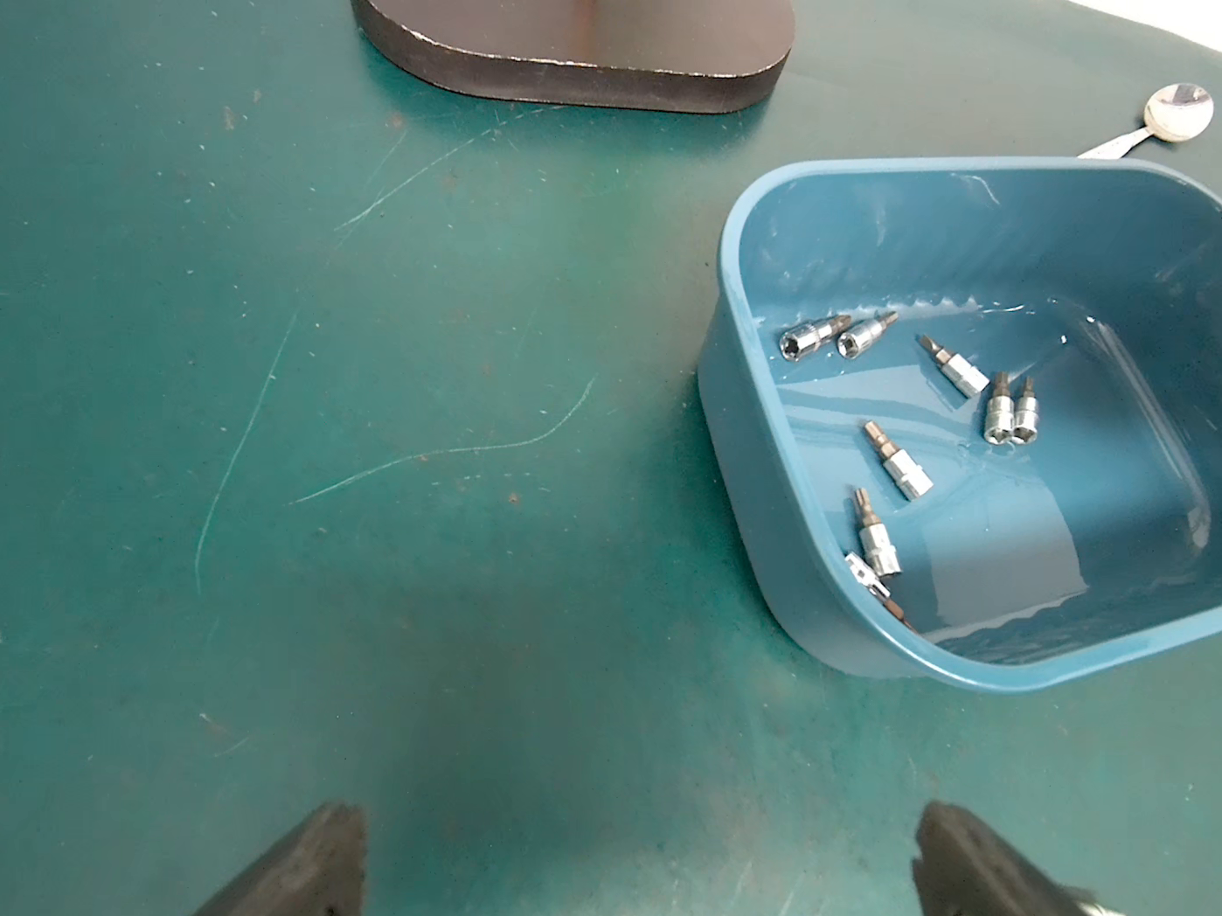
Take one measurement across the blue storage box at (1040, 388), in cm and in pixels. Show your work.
Actual size ~ 16.6 cm
Opposite edges: (967, 159), (1127, 660)
Size in pixels = sqrt((1127 - 967)**2 + (660 - 159)**2) = 526 px
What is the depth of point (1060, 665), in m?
0.142
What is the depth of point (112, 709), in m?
0.155
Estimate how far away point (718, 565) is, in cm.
20.6
